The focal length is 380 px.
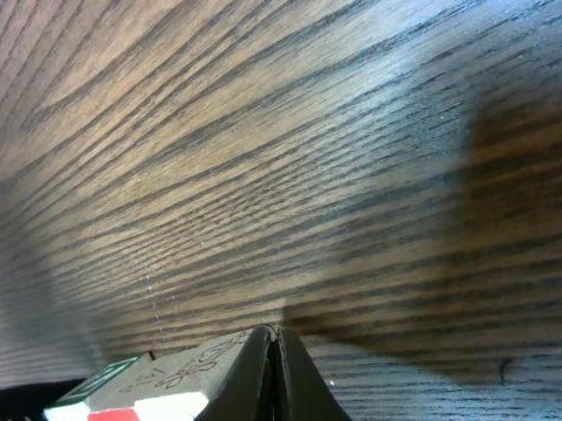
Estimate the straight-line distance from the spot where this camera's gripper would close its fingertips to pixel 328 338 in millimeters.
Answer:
17

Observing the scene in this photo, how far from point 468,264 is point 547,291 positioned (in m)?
0.014

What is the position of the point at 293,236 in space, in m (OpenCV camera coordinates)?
(0.003, 0.007, 0.099)

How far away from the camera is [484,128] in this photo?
0.072 metres

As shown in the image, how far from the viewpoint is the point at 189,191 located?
0.368ft

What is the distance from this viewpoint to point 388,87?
78mm

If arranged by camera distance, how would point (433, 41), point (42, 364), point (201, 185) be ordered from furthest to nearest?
point (42, 364)
point (201, 185)
point (433, 41)

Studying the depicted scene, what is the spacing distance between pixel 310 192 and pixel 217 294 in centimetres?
4.8

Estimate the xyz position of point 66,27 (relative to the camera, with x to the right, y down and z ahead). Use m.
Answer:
(-0.069, -0.059, 0.119)

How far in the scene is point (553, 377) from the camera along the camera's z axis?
0.077 m

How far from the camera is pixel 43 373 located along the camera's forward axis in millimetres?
196

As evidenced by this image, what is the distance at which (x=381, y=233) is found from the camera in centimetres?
8.7

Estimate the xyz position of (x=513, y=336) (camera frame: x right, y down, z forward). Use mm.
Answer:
(48, 26, 79)

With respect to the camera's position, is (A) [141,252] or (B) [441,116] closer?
(B) [441,116]

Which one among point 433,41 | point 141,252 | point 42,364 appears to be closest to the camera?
point 433,41

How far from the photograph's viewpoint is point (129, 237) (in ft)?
0.431

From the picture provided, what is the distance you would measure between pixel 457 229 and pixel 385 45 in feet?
0.132

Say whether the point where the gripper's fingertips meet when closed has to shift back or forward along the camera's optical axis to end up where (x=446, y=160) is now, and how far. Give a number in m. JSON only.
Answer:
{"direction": "back", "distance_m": 0.018}

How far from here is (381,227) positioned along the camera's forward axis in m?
0.087

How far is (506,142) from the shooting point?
0.232 ft

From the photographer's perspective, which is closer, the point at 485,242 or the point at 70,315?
the point at 485,242

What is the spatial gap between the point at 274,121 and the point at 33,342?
18.5cm

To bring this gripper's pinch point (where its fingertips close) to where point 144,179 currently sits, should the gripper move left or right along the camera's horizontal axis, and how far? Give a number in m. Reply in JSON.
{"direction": "left", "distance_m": 0.041}

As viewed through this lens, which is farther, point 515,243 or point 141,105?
point 141,105

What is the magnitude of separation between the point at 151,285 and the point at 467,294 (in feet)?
0.327

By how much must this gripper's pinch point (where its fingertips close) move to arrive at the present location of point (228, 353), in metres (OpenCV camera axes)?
(-0.012, 0.004, 0.008)
